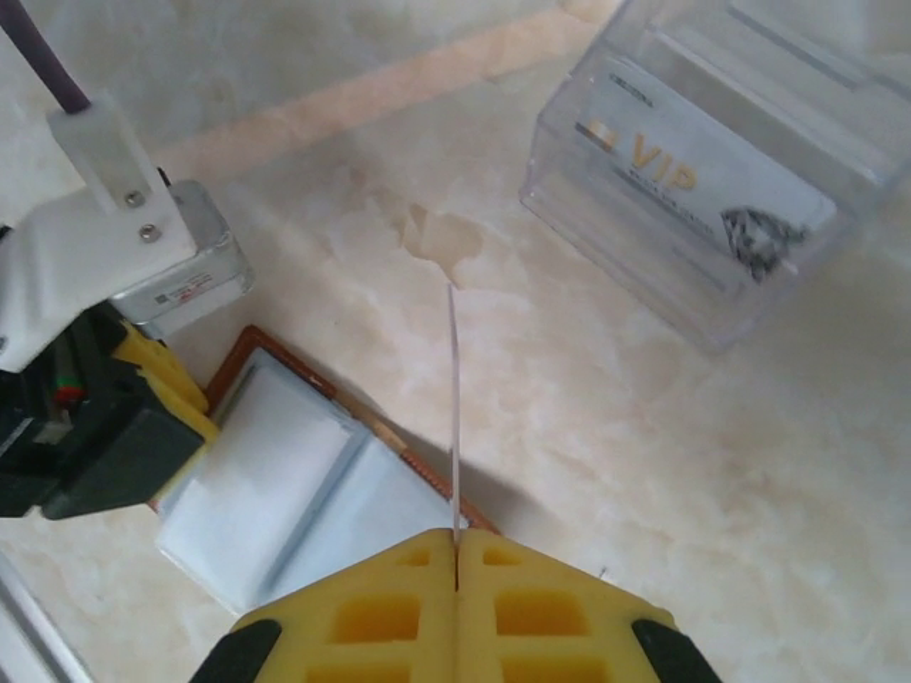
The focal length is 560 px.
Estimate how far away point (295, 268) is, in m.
0.269
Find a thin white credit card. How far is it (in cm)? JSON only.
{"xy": [453, 413], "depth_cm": 24.3}
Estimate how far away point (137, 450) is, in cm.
20.3
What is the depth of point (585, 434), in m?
0.229
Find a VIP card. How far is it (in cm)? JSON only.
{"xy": [685, 177], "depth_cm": 19.3}
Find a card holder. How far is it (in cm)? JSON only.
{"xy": [292, 485], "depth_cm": 24.6}
